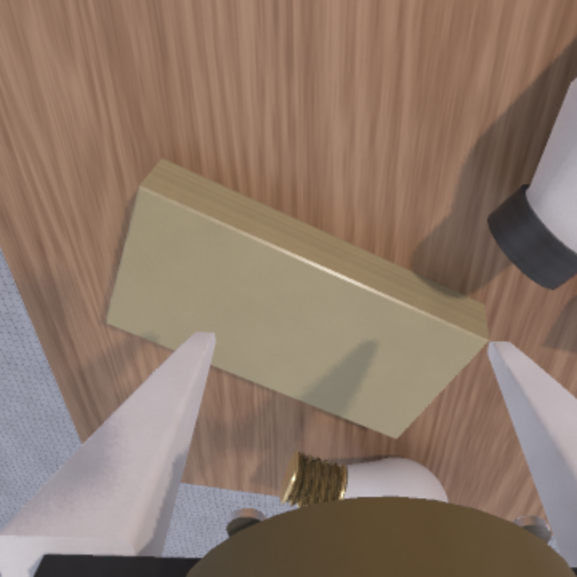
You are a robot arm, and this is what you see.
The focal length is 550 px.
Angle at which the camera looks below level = 50 deg
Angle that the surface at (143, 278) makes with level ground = 0 deg
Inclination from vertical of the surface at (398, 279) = 0 deg
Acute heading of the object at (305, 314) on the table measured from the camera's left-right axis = 22 deg
